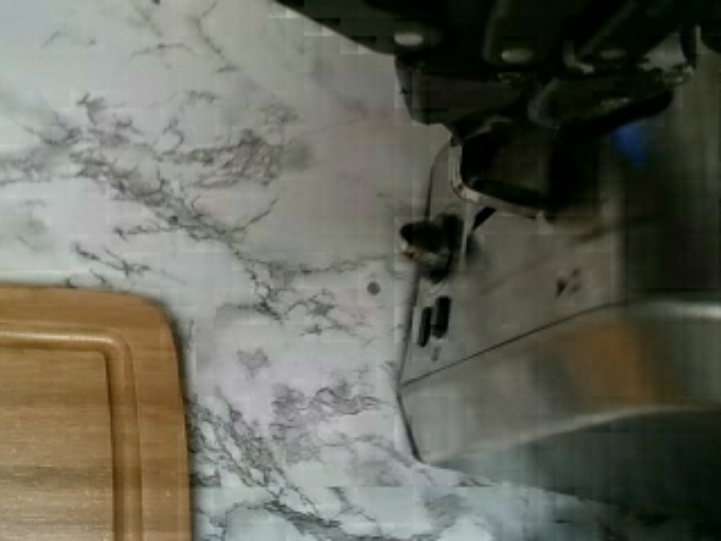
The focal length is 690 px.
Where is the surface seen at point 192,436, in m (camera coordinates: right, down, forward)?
(-0.067, 0.066, 0.278)

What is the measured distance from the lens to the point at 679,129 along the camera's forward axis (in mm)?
165

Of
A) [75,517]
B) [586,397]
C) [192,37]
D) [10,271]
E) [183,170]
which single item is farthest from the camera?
[192,37]

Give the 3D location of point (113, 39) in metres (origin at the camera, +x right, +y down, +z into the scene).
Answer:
(-0.114, -0.107, 0.322)

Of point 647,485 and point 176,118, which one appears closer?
point 647,485

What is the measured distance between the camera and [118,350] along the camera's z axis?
263 millimetres

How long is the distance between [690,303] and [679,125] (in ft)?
0.145

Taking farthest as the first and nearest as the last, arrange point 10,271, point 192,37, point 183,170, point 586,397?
point 192,37 > point 183,170 > point 10,271 > point 586,397

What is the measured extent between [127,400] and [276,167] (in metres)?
0.125

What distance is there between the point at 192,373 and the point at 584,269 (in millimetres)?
174

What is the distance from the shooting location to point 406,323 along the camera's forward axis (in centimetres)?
31.8

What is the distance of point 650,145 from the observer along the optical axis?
169mm

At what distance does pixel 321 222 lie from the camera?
1.056ft

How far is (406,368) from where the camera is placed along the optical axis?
0.910 feet

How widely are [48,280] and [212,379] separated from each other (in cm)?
7.7

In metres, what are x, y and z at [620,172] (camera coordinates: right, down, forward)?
(0.064, -0.024, 0.172)

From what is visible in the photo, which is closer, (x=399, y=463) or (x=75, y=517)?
(x=75, y=517)

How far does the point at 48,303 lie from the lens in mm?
262

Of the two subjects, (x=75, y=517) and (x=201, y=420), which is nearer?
(x=75, y=517)

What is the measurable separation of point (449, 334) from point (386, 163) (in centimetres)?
12.3

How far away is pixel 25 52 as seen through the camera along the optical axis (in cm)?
30.9

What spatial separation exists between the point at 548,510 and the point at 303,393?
0.394 ft

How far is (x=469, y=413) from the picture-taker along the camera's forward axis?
0.227 metres
